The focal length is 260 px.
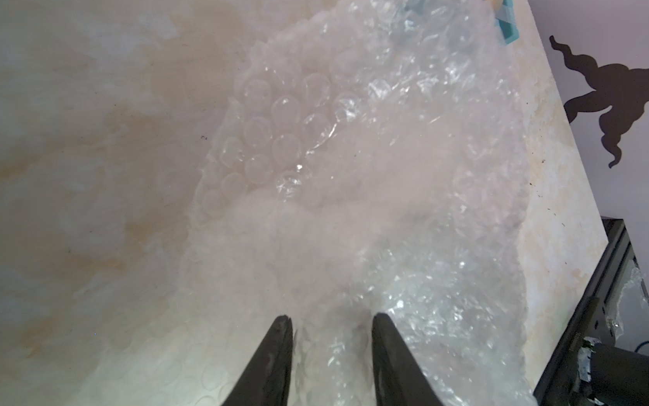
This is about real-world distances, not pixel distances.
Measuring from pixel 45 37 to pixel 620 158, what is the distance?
2.428 ft

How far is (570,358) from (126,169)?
1.600ft

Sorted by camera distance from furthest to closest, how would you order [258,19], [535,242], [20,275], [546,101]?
[546,101] → [535,242] → [258,19] → [20,275]

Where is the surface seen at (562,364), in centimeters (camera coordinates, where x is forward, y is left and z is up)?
(32.3, -28.8, -18.2)

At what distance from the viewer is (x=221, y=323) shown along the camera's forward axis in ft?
0.508

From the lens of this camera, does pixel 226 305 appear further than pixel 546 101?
No

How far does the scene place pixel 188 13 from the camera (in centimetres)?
15.7

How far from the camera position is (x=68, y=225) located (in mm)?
126

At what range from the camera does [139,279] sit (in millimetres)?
138

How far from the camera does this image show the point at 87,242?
0.129 m

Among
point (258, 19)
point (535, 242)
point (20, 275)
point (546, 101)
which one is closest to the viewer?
point (20, 275)

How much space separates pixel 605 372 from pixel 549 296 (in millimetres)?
91

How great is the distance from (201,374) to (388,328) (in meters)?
0.118

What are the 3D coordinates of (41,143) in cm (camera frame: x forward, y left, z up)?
(12.3, 13.4, 2.7)

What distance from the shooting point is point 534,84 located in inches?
15.19

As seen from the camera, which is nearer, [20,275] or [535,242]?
[20,275]

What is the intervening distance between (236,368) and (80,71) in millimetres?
172

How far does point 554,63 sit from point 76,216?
69.6 centimetres

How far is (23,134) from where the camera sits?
0.120 m

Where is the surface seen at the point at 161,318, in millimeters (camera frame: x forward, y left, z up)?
(141, 85, -56)

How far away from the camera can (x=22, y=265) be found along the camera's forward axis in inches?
4.65

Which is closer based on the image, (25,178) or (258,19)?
(25,178)

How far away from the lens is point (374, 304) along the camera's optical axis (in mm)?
128
